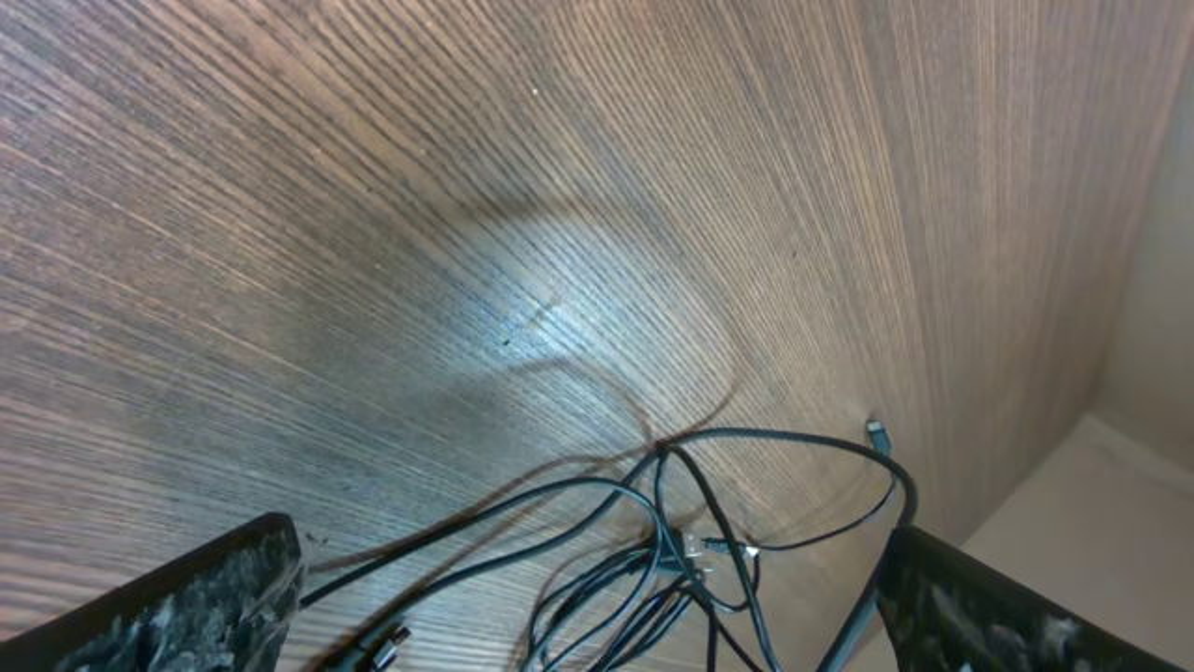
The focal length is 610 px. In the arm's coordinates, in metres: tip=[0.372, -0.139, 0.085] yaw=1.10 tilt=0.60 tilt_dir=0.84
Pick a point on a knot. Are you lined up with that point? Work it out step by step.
Knot: at (661, 553)
Going straight down, the gripper lands at: (394, 285)
Error right in the picture: about 0.110 m
Error up in the picture: about -0.200 m
Picture right, in the arm's axes = (cos(yaw), sin(yaw)) = (cos(1.10), sin(1.10)) = (0.454, 0.891)
Picture up, in the arm's axes = (-sin(yaw), cos(yaw)) = (-0.891, 0.454)
Move = error right * picture right + error up * picture up = 0.110 * (0.454, 0.891) + (-0.200) * (-0.891, 0.454) = (0.228, 0.007) m
Target = tip + move = (0.372, -0.139) + (0.228, 0.007) = (0.600, -0.132) m
Distance to move = sqrt(0.228^2 + 0.007^2) = 0.228 m
Lined up (within 0.02 m)? 0.228 >= 0.02, so no
